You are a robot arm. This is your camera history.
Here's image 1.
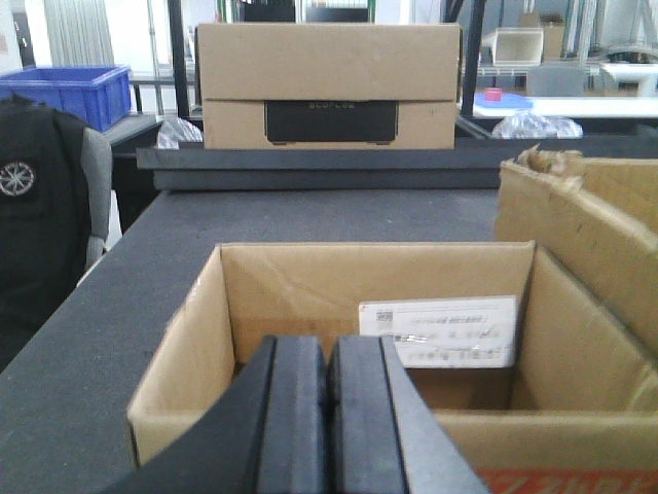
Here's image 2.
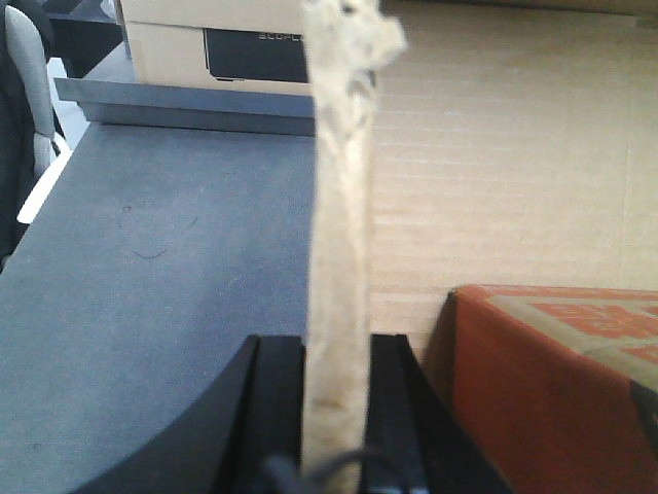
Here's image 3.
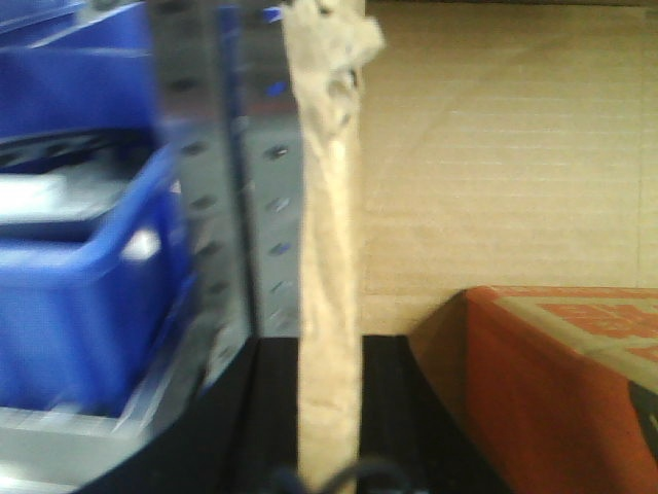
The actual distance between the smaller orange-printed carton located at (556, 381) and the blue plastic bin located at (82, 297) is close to 32.1 cm.
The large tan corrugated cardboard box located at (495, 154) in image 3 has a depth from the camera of 25.8 cm.
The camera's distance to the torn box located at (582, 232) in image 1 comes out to 28.5 cm.
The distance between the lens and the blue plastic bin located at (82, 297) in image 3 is 37.2 cm.
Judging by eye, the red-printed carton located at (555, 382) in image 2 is 16.1 cm from the camera.
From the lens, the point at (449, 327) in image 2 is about 25.3 cm away.
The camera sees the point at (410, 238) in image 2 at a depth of 25.3 cm.
